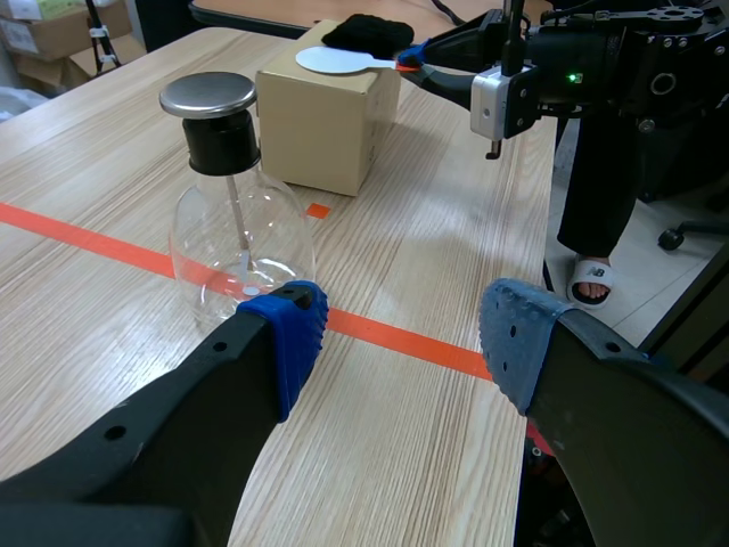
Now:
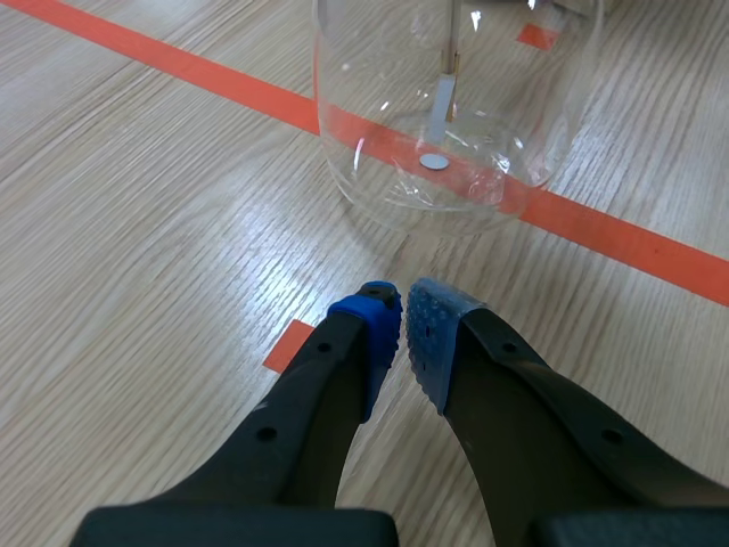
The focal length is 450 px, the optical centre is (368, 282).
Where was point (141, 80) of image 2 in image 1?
[55, 251]
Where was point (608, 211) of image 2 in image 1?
[346, 309]
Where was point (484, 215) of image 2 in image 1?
hidden
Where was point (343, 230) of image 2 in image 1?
[195, 336]
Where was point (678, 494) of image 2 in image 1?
on the gripper
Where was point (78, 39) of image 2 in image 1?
[2, 224]
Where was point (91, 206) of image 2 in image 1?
[24, 338]
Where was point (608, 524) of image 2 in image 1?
on the gripper
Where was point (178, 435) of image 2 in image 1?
hidden
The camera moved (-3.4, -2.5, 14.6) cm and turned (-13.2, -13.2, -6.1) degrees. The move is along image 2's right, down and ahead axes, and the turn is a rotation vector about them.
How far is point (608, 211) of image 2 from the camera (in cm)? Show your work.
Match in image 1: (346, 309)
Lens distortion: small
With the camera's turn undone = (346, 309) rotated by (13.2, 13.2, 6.1) degrees = (454, 207)
Shift in x = 454 − 608 = -154 px
Pixels from centre = 454 − 368 = 86 px
Depth = (focal length × move right − pixels from centre × move ahead) / shift = (450 × (-3.4) − 86 × 14.6) / (-154) = (-1530 − 1255.6) / (-154) = -2785.6 / (-154) = 18.1 cm
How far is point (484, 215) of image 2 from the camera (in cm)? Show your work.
Match in image 1: hidden, so can't triangulate
Estimated depth ≈ 18.0 cm
